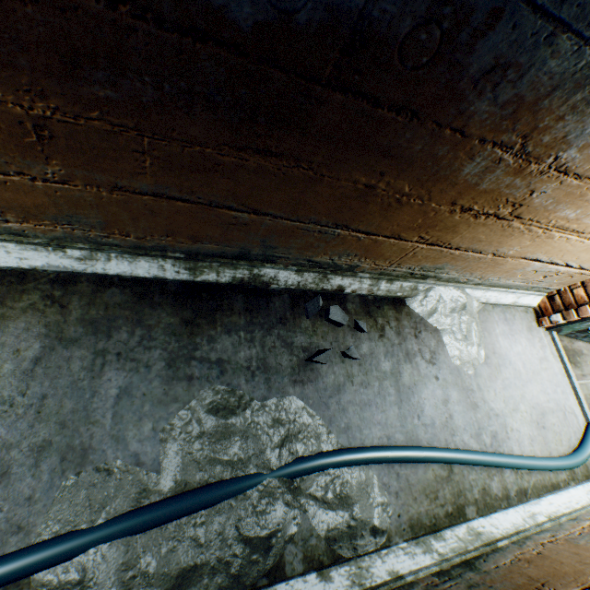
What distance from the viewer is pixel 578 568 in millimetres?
1436

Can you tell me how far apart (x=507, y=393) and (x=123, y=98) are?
3097 mm

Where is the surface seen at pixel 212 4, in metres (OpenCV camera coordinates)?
(-0.19, -0.66, 0.67)

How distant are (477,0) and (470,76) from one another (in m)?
0.19

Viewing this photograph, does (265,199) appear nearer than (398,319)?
Yes

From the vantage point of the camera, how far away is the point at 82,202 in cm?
121

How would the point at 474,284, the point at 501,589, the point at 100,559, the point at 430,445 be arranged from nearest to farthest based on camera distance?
the point at 100,559
the point at 501,589
the point at 430,445
the point at 474,284

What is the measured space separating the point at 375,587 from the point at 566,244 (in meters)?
2.32

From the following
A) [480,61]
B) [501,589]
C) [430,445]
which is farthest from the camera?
[430,445]

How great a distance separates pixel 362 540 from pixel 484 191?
1.88 m

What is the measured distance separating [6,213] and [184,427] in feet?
4.00

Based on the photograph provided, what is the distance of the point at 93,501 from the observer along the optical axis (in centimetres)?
124

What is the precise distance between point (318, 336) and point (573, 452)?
7.81 feet

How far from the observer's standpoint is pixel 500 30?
771 millimetres

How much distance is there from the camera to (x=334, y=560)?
1.52 metres

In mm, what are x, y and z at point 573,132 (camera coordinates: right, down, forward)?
(1040, -607, 1101)

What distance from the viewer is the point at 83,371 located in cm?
142

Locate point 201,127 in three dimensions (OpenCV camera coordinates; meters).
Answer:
(-0.30, -0.54, 0.95)

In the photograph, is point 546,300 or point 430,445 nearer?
point 430,445

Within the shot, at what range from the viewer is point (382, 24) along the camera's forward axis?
73 cm

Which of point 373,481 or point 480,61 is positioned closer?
point 480,61

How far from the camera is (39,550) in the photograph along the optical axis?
43.3 inches

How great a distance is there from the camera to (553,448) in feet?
7.92
